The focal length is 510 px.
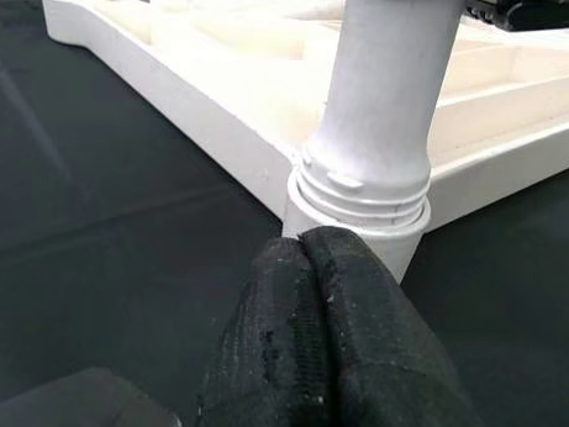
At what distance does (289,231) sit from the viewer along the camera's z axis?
16.6 cm

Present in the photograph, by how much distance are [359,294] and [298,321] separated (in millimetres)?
11

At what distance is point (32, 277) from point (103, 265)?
0.022 m

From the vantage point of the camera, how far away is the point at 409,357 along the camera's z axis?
6.3 cm

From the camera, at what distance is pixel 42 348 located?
14.4cm

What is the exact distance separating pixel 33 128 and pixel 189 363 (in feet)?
0.550

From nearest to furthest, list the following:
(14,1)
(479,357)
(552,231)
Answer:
(479,357)
(552,231)
(14,1)

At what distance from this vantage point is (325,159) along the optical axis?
14.5cm

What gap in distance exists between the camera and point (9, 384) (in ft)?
0.436

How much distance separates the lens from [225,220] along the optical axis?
8.06 inches

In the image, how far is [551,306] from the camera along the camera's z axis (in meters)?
0.196

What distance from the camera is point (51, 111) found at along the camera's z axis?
0.886 ft

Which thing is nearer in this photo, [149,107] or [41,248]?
[41,248]

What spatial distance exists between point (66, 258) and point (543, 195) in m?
0.227

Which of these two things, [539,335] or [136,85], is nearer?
[539,335]

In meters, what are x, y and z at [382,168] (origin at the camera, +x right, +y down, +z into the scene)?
(0.026, -0.012, 0.139)

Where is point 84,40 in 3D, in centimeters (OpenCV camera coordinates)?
(-13.5, -11.7, 33.6)

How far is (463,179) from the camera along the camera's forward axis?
0.689ft

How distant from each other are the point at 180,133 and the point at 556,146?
7.30 inches

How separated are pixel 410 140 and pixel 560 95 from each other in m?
0.215

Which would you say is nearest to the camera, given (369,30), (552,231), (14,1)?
(369,30)

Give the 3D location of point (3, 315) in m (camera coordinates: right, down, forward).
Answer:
(-0.085, 0.031, 0.152)

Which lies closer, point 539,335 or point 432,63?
point 432,63
